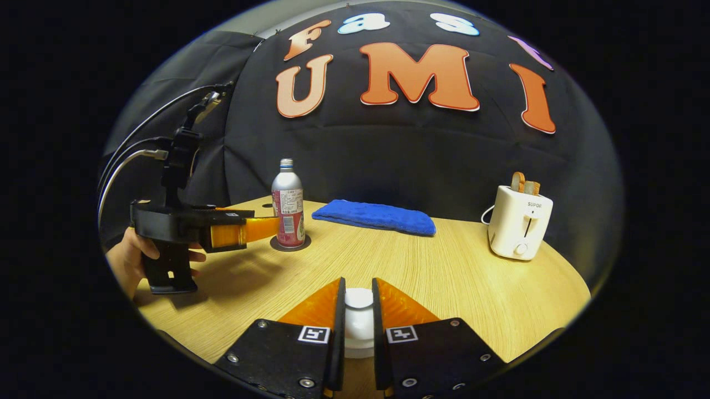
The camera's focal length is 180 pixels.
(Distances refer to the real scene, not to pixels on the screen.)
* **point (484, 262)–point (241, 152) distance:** 110.9 cm
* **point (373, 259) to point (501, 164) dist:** 48.1 cm
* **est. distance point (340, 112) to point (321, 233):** 45.9 cm
